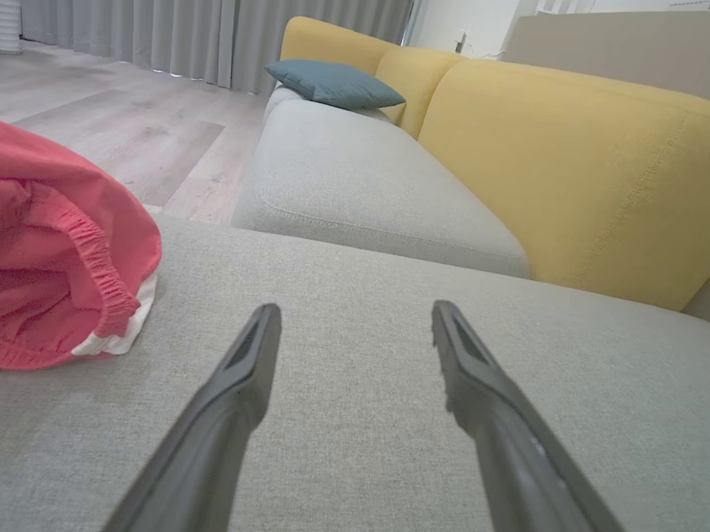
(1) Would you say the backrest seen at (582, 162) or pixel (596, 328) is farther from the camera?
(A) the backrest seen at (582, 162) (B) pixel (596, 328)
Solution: (A)
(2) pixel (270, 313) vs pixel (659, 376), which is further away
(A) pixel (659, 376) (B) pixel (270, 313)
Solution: (A)
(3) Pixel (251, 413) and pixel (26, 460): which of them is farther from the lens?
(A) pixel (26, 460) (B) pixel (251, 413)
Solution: (A)
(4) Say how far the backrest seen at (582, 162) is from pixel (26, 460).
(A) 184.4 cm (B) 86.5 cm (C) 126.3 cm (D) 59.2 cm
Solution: (B)
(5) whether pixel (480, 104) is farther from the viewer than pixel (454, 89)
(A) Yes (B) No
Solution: (B)
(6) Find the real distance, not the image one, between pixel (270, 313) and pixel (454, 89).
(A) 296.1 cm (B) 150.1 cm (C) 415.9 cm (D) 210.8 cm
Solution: (B)
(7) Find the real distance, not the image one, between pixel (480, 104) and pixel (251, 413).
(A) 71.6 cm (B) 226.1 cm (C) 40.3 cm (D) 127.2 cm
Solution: (D)
